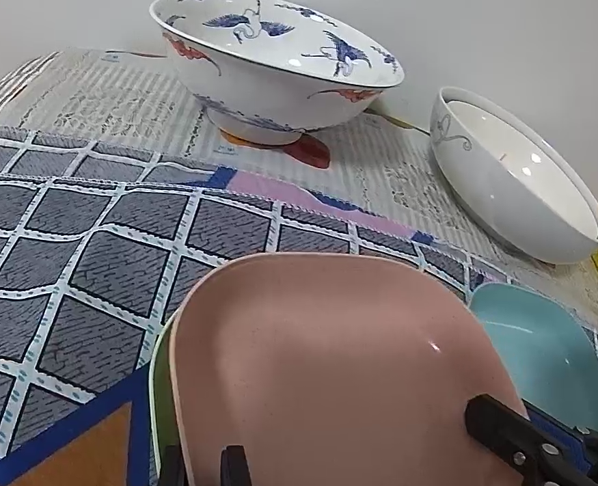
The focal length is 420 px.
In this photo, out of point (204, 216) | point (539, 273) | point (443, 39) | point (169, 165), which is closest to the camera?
point (204, 216)

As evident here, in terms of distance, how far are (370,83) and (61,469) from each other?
31.3cm

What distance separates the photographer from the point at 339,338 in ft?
0.56

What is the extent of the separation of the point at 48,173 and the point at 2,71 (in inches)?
10.45

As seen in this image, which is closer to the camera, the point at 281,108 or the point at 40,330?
the point at 40,330

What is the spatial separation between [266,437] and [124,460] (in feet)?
0.17

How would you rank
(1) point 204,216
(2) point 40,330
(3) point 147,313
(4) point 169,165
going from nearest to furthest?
(2) point 40,330 < (3) point 147,313 < (1) point 204,216 < (4) point 169,165

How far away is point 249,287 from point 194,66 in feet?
0.49

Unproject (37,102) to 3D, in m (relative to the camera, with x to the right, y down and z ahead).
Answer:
(-0.185, -0.120, 0.264)

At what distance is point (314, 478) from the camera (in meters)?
0.13

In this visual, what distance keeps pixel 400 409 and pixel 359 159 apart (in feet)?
0.71

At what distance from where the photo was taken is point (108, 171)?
0.23m

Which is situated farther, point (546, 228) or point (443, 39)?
point (443, 39)

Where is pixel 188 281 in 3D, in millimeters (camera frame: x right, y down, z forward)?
(-48, 17, 180)

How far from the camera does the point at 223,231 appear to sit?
201 millimetres

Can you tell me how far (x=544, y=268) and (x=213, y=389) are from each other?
1.065ft

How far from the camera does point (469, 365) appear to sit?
0.17 metres

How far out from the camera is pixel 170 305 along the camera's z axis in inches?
6.75

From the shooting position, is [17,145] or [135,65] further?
[135,65]

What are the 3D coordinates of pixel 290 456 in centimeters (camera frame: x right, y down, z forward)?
(-0.1, 7.3, 13.2)

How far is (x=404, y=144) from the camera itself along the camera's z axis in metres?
0.39

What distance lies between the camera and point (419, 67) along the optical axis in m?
0.39

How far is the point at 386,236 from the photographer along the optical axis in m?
0.24
